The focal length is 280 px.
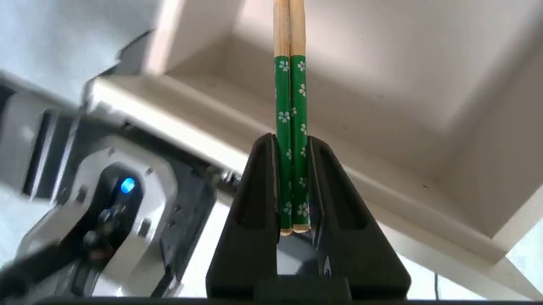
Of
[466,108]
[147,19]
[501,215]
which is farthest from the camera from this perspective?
[147,19]

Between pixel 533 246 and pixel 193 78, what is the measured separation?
85.9cm

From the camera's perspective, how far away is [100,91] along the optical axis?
23.0 centimetres

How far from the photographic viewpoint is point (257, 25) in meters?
0.35

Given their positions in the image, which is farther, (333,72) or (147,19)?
(147,19)

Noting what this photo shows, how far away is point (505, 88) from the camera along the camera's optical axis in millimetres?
300

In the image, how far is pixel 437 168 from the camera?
0.36 meters

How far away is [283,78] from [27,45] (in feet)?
3.56

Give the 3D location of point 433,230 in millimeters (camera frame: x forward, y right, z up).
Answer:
(238, 142, -68)

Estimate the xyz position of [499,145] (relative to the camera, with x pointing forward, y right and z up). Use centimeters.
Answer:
(27.1, 22.7, 0.7)

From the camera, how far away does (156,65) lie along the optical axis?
256mm

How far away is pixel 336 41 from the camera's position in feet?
1.13

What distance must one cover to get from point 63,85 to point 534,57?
1.10 metres

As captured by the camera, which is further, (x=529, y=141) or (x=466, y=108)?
(x=466, y=108)

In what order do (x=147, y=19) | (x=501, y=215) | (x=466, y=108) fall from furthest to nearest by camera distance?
(x=147, y=19) → (x=466, y=108) → (x=501, y=215)

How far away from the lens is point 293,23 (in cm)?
13.5

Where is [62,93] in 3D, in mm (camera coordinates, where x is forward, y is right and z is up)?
(883, -664, 187)

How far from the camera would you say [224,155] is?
0.729 ft

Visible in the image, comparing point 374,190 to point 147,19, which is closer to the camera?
point 374,190

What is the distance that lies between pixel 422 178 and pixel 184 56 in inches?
12.51

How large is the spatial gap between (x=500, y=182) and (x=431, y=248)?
9.9 cm

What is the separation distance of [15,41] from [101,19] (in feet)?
1.09

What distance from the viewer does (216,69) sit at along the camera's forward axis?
1.225 feet
